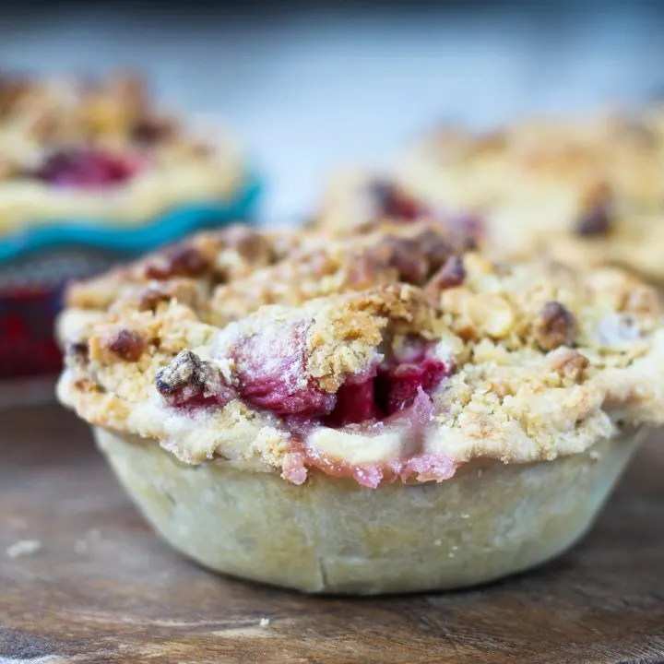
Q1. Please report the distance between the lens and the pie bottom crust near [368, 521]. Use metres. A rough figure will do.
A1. 0.31 metres

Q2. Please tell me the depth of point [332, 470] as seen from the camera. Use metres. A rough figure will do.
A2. 0.30 metres

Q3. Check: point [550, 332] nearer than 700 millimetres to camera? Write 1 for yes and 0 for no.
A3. 1

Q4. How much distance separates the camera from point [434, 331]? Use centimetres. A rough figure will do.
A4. 32 centimetres

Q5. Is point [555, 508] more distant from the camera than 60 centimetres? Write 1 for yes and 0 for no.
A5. 0

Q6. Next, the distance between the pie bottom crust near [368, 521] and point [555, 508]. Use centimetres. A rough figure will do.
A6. 4 centimetres

